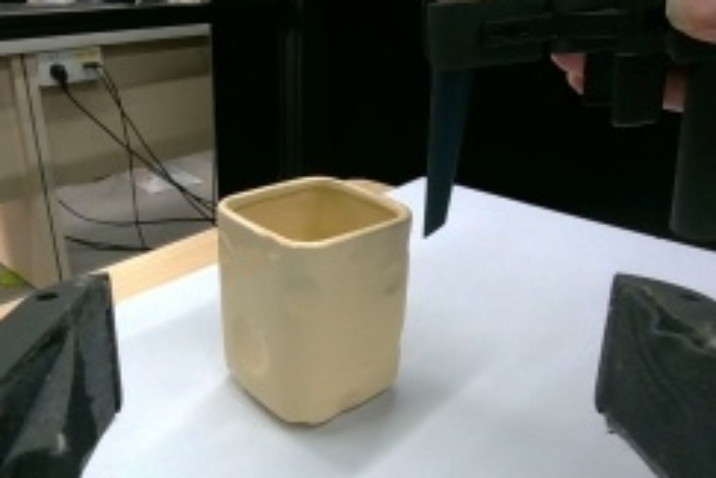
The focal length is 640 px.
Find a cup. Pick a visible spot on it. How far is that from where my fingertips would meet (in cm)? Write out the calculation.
Where the fingertips would meet: at (363, 308), depth ≈ 11.4 cm
Cup: at (316, 302), depth ≈ 30.4 cm
Ahead = object depth - fingertip depth = 30.4 - 11.4 = 19.0 cm
Right of the fingertips ≈ -0.6 cm
Down from the fingertips ≈ 1.0 cm
Total distance = √(ahead² + right² + down²) = √(19.0² + (-0.6)² + 1.0²) = 19.0 cm
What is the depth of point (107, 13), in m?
1.117
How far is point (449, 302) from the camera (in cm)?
47.4
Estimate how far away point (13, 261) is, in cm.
190.0
